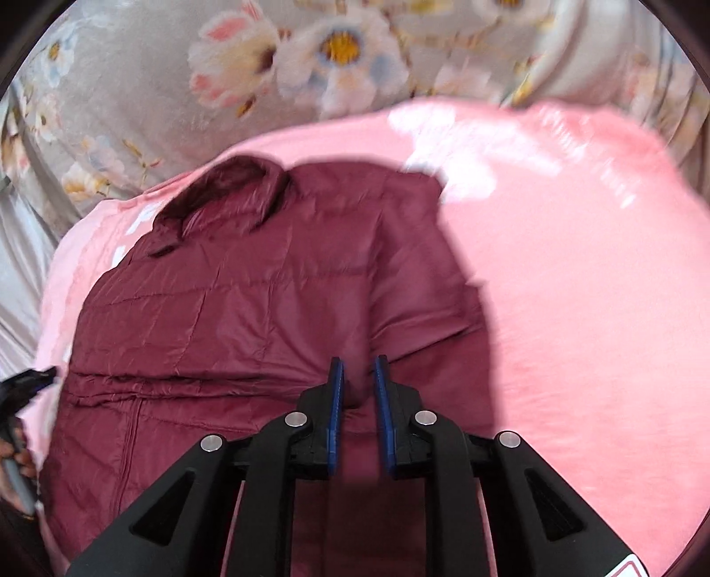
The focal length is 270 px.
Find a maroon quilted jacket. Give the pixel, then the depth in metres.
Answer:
(249, 302), 0.187 metres

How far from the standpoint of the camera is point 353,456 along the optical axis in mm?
119

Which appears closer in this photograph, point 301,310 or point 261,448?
point 261,448

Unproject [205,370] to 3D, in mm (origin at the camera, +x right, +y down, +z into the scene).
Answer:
(-101, 48, 160)

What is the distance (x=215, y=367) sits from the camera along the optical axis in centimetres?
16.0

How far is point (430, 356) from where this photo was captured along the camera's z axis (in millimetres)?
138

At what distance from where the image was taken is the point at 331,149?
0.36 metres

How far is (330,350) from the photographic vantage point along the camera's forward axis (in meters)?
0.15

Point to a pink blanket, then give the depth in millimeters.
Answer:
(577, 289), 155 millimeters

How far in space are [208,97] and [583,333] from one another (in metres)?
0.59

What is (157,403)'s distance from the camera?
6.47 inches

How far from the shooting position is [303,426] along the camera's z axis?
7.5 centimetres

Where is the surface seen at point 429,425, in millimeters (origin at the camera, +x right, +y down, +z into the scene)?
(22, 38, 74)

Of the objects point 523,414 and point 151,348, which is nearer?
point 523,414

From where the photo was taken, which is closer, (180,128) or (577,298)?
(577,298)

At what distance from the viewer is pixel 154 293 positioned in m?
0.23

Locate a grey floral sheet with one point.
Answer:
(133, 89)

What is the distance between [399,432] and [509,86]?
0.57m

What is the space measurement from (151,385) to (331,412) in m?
0.18

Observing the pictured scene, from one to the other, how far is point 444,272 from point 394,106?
0.42 m
